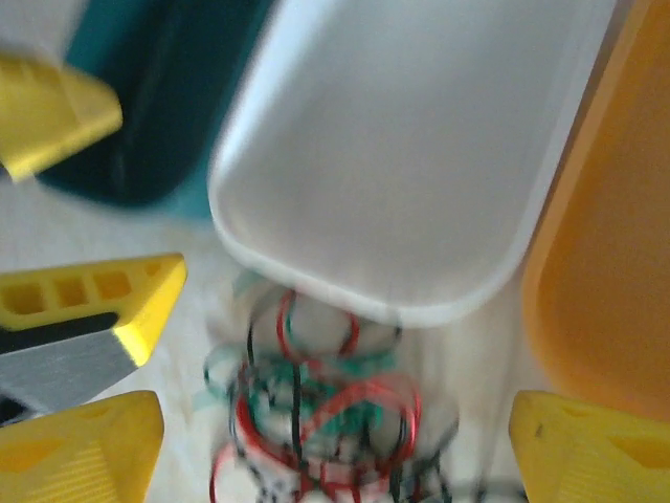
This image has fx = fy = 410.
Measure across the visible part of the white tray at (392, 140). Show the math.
Actual size ~ 17.6 cm
Edges: (249, 71), (550, 180)
Size in pixels = sqrt((550 - 249)**2 + (180 - 71)**2) = 320 px
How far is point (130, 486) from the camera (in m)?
0.08
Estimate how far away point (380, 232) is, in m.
0.25
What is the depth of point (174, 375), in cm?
28.2
